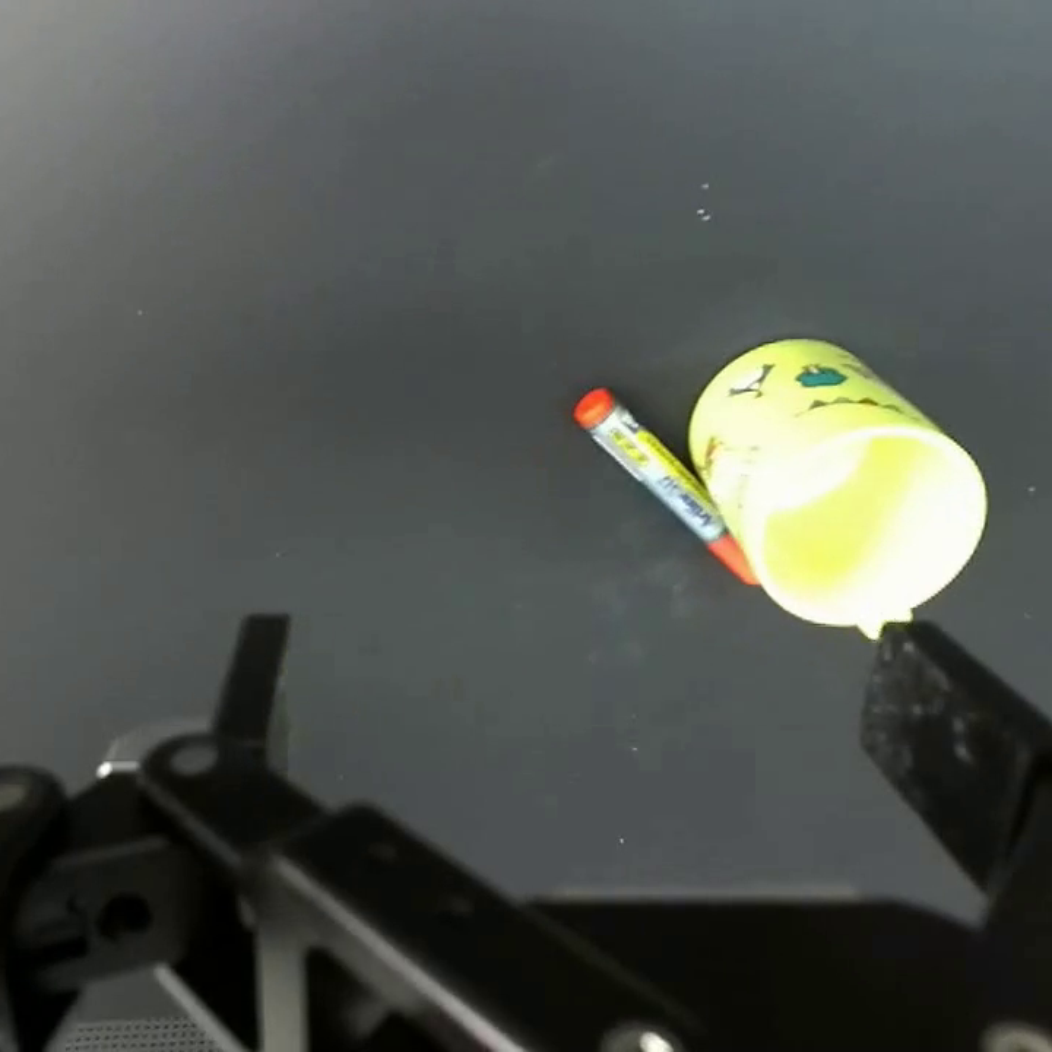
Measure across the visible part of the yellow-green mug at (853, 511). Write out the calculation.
Actual size ≈ 12.4 cm
Opposite edges: (709, 385), (941, 588)
Size in pixels = √((941 − 709)² + (588 − 385)²) = 308 px
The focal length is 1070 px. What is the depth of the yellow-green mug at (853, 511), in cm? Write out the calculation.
Depth = focal length × actual size ÷ size in pixels = 1070 × 12.4 ÷ 308 = 43.1 cm
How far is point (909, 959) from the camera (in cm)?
8.9
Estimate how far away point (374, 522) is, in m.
0.508
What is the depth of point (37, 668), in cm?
54.4
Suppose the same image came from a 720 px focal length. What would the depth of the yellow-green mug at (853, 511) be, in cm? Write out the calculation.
Depth = focal length × actual size ÷ size in pixels = 720 × 12.4 ÷ 308 = 29.0 cm
